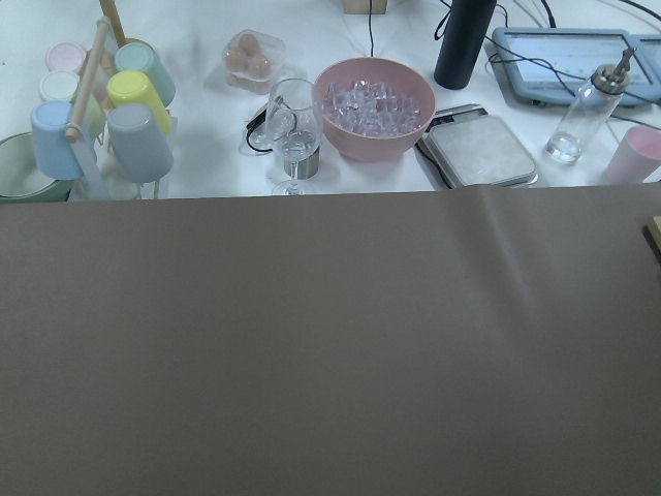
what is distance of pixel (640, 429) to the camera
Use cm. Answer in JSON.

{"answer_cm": 48.5}

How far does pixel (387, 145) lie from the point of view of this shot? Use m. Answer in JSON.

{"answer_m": 0.702}

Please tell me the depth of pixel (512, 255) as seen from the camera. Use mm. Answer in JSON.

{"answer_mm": 590}

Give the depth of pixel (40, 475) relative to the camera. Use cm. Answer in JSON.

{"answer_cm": 42.2}

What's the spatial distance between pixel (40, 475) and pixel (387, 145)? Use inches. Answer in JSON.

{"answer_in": 22.2}

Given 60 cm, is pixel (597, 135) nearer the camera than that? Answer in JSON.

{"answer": false}

